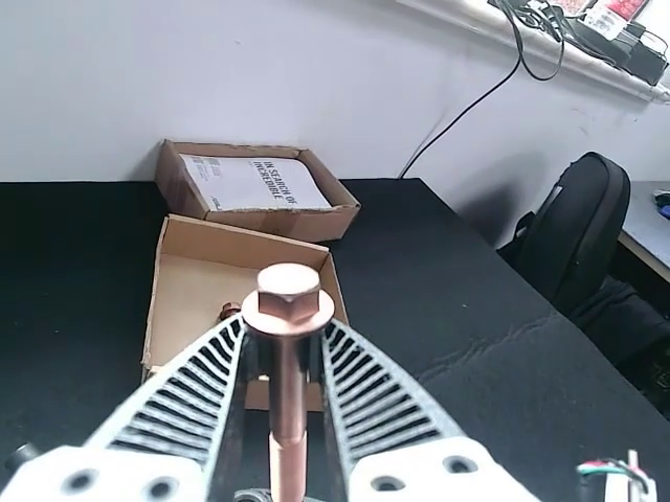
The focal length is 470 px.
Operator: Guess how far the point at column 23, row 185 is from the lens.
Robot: approx. 40.5 cm
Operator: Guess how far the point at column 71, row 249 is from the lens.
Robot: approx. 37.9 cm
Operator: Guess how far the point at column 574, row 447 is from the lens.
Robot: approx. 48.2 cm
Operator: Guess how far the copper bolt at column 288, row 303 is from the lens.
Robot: approx. 11.2 cm
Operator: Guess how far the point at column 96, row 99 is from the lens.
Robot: approx. 39.9 cm
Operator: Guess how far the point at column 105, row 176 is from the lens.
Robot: approx. 45.7 cm
